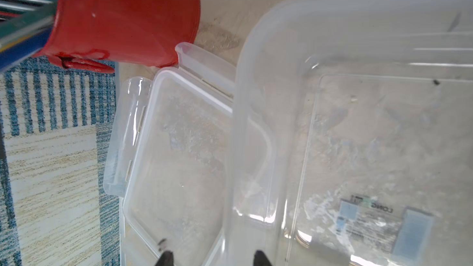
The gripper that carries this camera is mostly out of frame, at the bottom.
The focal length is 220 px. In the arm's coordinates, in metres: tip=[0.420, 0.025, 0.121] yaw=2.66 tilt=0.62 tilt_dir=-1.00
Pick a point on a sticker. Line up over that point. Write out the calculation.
Sticker: pixel (384, 230)
Going straight down, the gripper lands at: (275, 185)
Error right in the picture ≈ 0.072 m
Error up in the picture ≈ -0.014 m
Picture right, in the arm's axes = (cos(yaw), sin(yaw)) = (cos(2.66), sin(2.66)) = (-0.886, 0.463)
Picture up, in the arm's axes = (-sin(yaw), cos(yaw)) = (-0.463, -0.886)
Move = error right × picture right + error up × picture up = 0.072 × (-0.886, 0.463) + (-0.014) × (-0.463, -0.886) = (-0.057, 0.046) m
Target = tip + move = (0.420, 0.025) + (-0.057, 0.046) = (0.363, 0.071) m
Length of the move = √((-0.057)² + 0.046²) = 0.073 m
Lined up before moving (within 0.02 m)? 0.073 ≥ 0.02, so no
